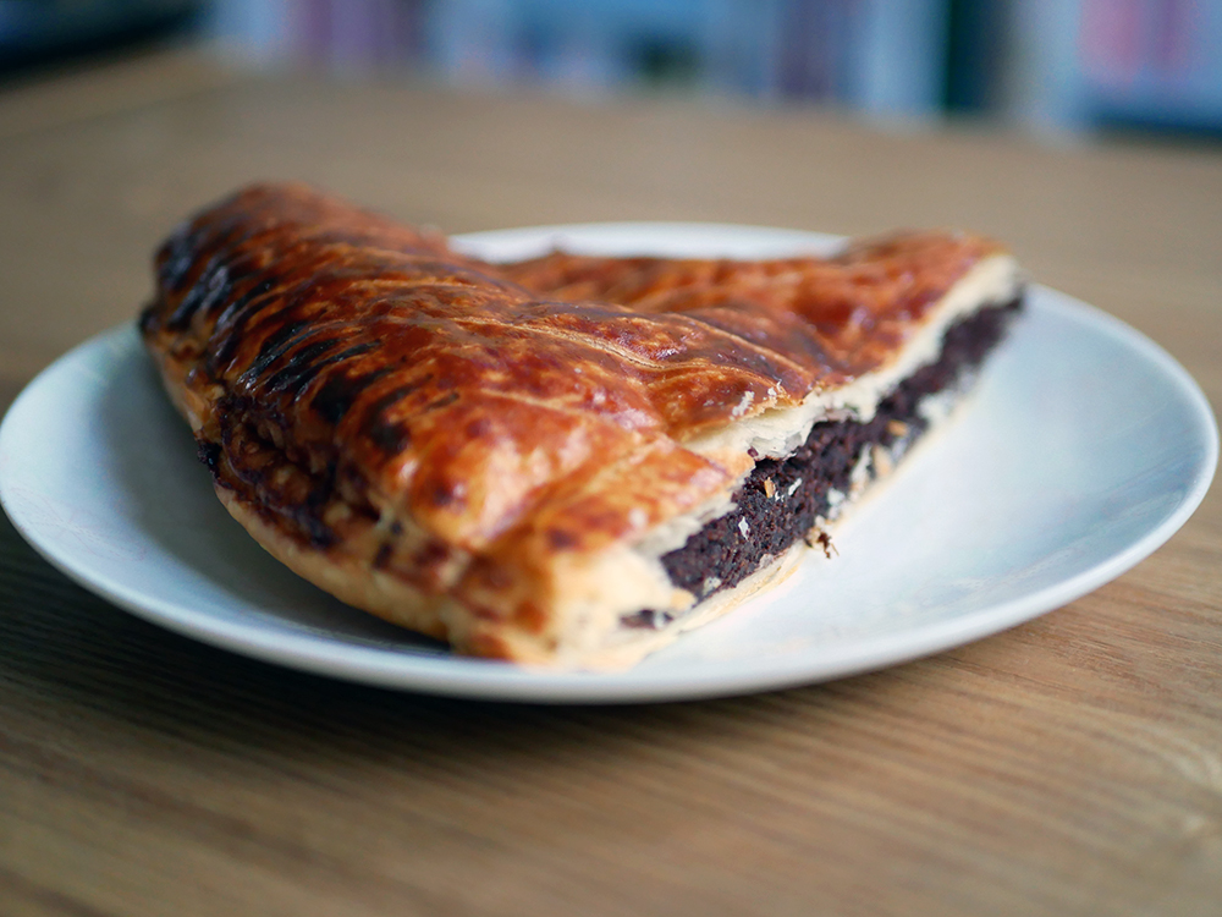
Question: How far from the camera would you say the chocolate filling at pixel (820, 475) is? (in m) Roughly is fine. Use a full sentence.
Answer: From the viewpoint of this photo, the chocolate filling at pixel (820, 475) is 0.32 meters away.

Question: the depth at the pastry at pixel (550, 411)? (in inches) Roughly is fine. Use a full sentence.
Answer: Relative to the camera, the pastry at pixel (550, 411) sits at a depth of 11 inches.

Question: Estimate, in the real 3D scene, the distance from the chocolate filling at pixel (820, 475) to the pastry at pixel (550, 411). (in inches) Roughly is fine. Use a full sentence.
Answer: The pastry at pixel (550, 411) lies at a distance from the chocolate filling at pixel (820, 475) of about 3 inches.

